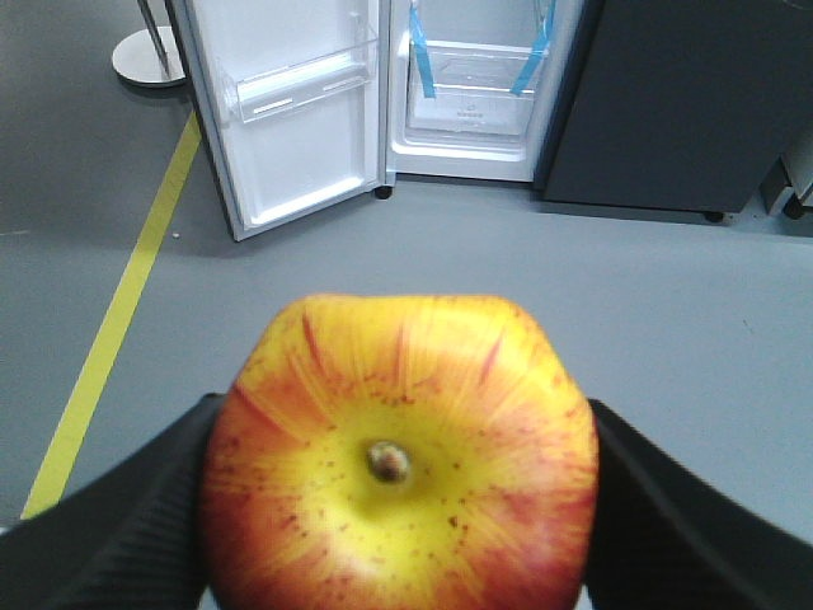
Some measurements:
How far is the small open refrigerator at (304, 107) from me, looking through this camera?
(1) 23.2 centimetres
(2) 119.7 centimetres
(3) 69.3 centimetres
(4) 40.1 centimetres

2

